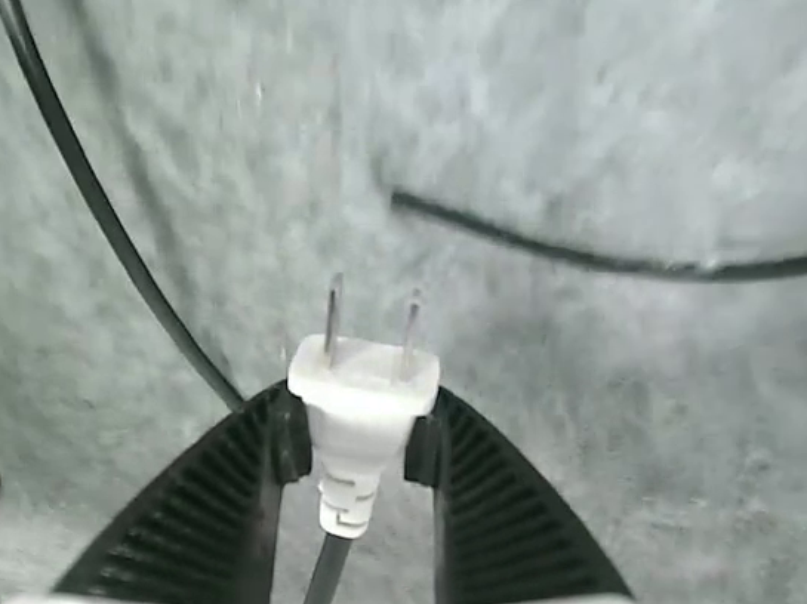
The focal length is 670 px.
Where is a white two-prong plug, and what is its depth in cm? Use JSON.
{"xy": [366, 391], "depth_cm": 11.1}
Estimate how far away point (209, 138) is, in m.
0.15
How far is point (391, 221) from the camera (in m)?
0.16
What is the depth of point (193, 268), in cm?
17.2
